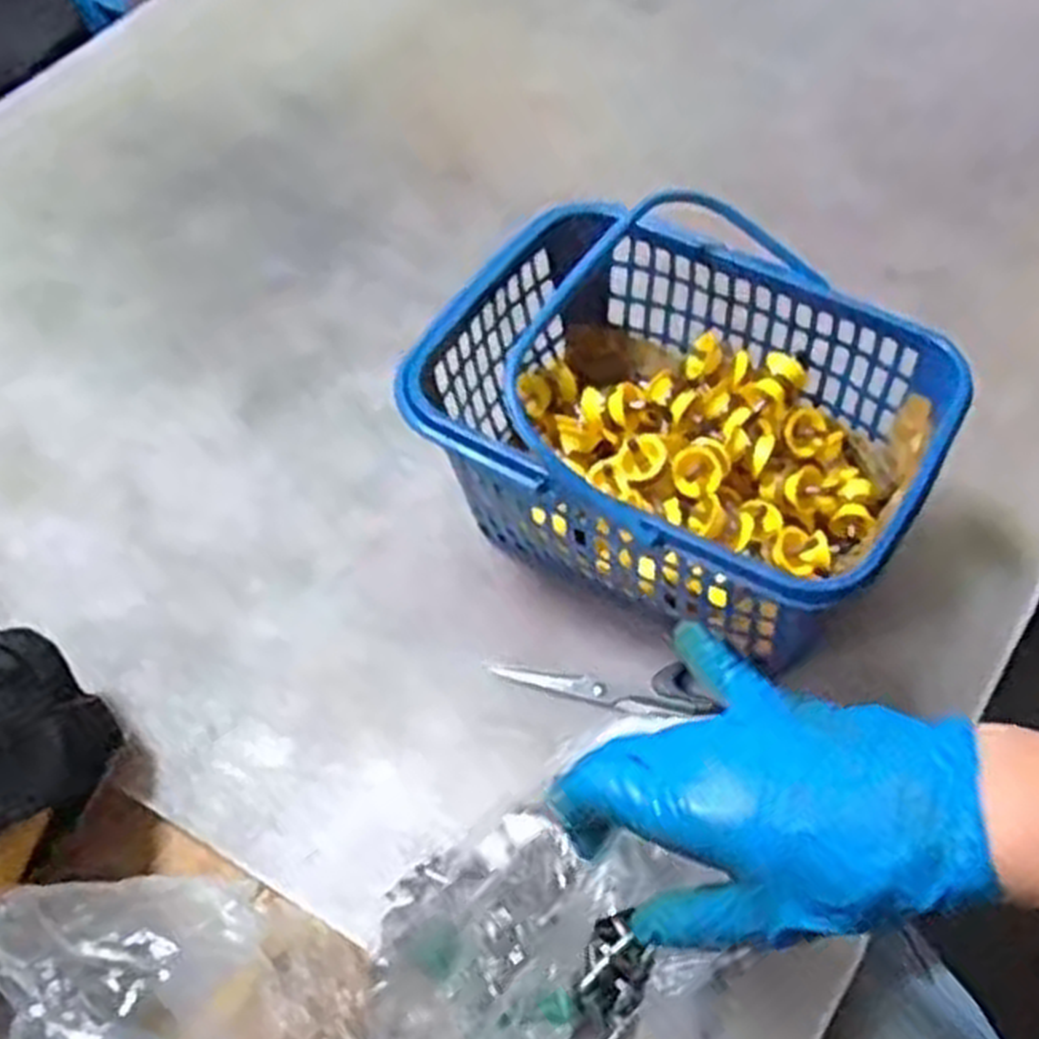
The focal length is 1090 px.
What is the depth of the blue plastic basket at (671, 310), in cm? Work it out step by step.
Edge pixels: (456, 294), (890, 557)
Real size ≈ 25.8 cm
Size in the image = √((890 − 456)² + (557 − 294)²) = 507 px
Depth = focal length × real size / size in the image = 1090 × 25.8 / 507 = 55.5 cm
